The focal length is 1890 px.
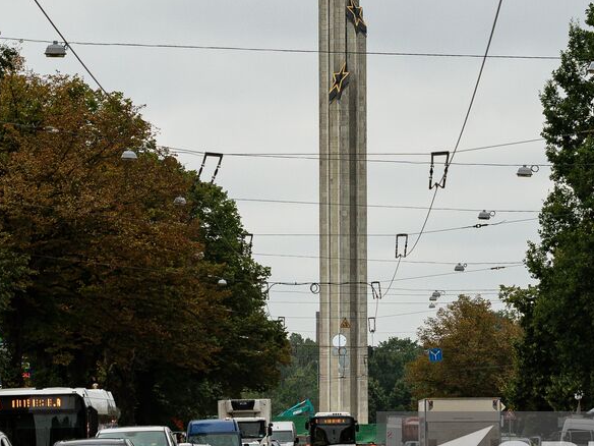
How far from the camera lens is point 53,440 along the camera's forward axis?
133 feet

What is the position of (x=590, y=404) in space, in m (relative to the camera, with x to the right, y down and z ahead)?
(10.36, 6.41, 66.73)

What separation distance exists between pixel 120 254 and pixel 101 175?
2.69 m

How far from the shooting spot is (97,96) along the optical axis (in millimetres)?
77126

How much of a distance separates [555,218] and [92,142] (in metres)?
15.8

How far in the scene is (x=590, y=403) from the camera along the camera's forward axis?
65104 mm

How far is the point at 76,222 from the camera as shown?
62089 mm

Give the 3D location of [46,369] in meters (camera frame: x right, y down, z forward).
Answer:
(-9.18, 5.34, 69.49)

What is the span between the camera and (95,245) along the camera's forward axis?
6245cm

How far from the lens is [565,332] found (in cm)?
5762

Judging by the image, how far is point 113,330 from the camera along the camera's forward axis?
64.3m

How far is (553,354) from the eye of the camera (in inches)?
2690

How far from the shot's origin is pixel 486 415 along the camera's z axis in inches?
2085

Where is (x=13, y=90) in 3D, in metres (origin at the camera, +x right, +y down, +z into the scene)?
(-10.10, -4.74, 67.35)
